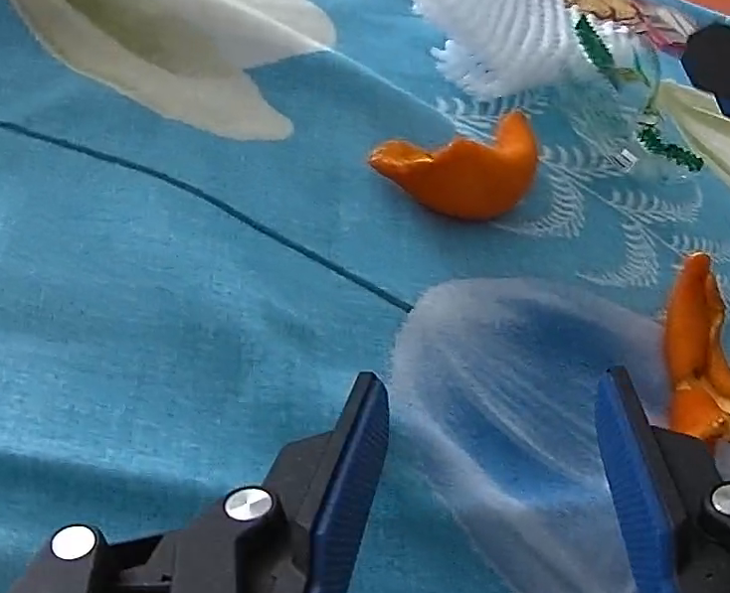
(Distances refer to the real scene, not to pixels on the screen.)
> How long would a straight line from point (296, 547) to point (461, 106) be?
17.4 cm.
> Estimate how far from the lens point (703, 115) is.
28.8 cm.
> How much more remote from the camera is point (62, 15) than point (296, 547)?
9.0 cm.
> please estimate depth for point (340, 508)
8.9 cm.
> Identify whichever of point (461, 106) and point (299, 455) lies farther from the camera.
Point (461, 106).
